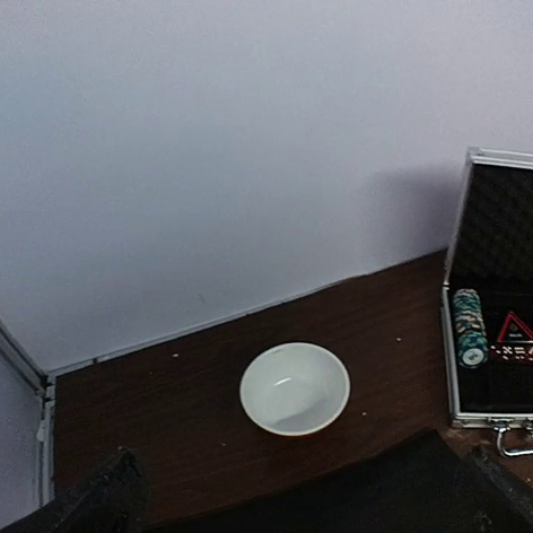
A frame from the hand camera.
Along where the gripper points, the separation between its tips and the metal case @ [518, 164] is 32.1 cm.
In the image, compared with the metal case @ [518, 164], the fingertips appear lower.
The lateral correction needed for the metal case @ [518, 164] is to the right.
